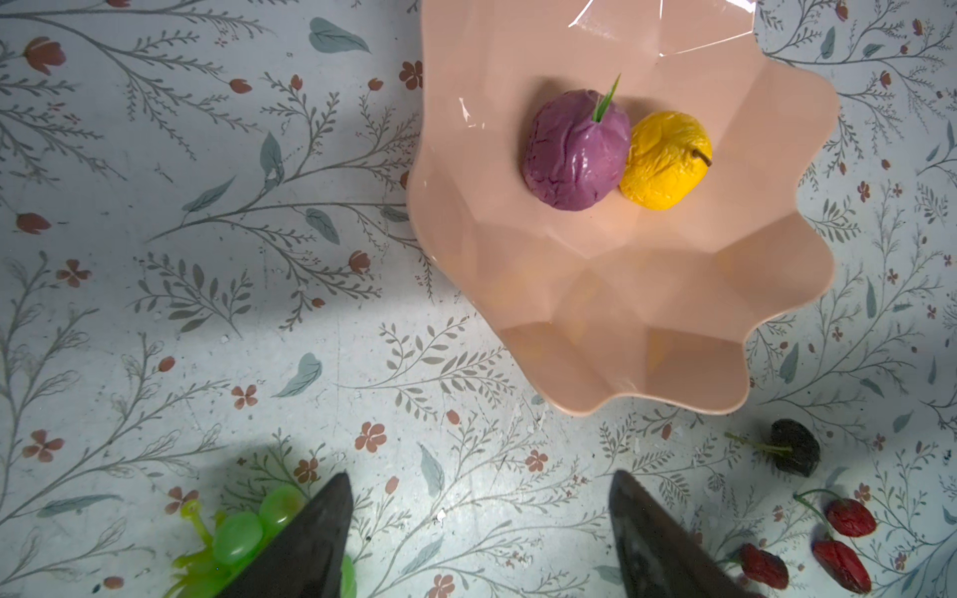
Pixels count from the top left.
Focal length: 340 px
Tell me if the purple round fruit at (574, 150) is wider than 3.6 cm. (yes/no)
yes

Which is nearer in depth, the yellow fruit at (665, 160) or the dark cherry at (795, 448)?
the yellow fruit

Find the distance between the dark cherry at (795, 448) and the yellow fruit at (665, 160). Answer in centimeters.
approx. 21.4 cm

